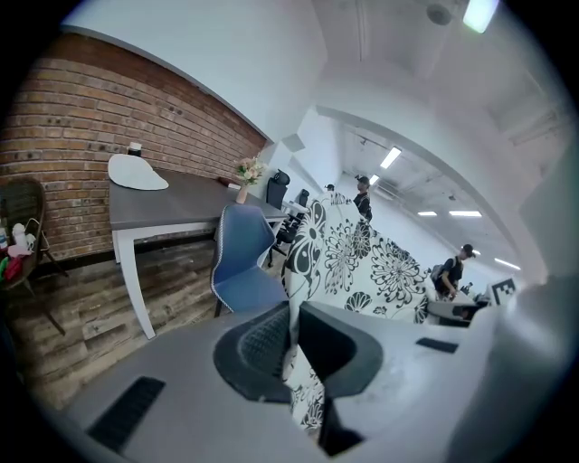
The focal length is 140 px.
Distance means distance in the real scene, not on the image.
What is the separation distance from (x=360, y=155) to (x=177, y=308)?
5093 mm

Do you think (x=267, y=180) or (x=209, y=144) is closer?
(x=209, y=144)

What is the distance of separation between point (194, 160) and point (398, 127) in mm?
2076

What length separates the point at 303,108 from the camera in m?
1.298

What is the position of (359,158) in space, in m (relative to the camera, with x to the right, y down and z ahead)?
(2.277, -2.415, 3.907)

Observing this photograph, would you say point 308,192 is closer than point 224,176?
No

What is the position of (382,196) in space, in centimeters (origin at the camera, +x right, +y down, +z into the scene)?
(352.8, -135.5, 459.8)

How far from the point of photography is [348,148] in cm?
367.2

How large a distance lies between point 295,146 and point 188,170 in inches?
51.60

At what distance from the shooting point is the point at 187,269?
1029mm

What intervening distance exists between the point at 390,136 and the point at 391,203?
4.306 metres

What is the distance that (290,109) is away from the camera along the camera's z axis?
1.295 m

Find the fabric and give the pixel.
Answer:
[363,258]

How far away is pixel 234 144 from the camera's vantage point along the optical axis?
1191 millimetres

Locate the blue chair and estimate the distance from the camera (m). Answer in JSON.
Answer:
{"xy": [240, 262], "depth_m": 0.708}

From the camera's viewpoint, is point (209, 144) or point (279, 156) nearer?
point (209, 144)

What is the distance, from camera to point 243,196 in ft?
2.863

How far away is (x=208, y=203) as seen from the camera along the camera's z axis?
2.056ft

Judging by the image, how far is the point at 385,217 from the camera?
15.113 ft
